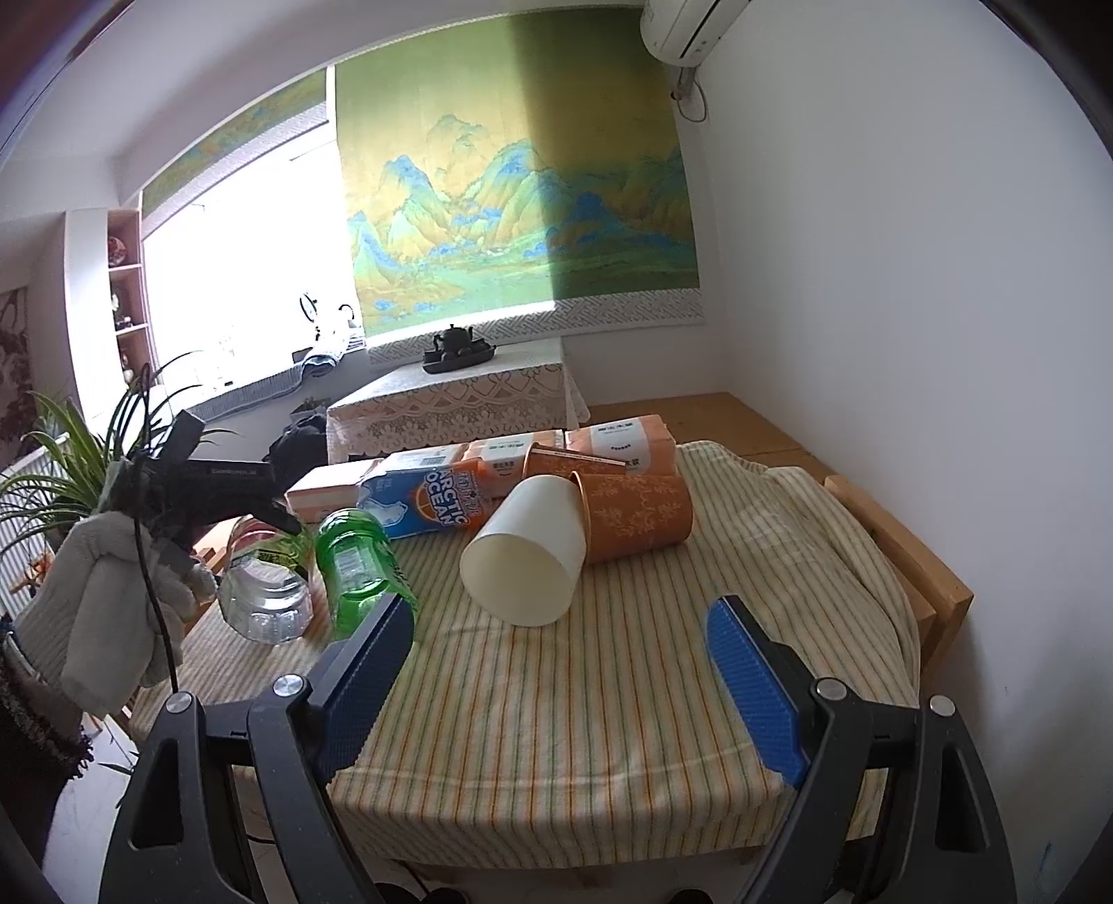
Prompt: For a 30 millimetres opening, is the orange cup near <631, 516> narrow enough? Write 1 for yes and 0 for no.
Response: 0

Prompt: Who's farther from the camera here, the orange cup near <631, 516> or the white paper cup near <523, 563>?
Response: It would be the orange cup.

